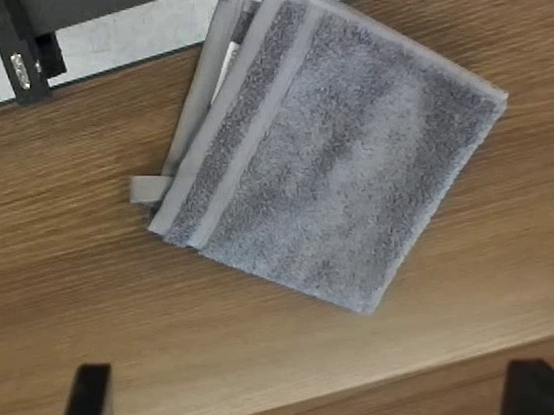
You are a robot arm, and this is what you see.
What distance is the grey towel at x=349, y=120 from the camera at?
approximately 0.458 m
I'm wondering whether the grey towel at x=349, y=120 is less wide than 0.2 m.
yes
